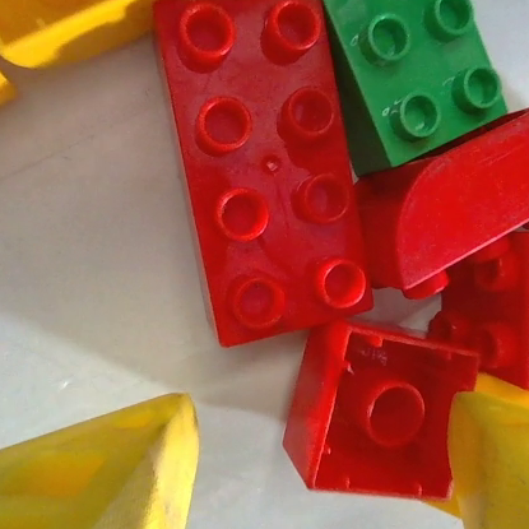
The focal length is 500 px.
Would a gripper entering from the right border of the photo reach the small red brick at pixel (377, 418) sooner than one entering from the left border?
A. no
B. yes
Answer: B
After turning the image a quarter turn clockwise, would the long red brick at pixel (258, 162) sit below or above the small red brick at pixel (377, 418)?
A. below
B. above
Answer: B
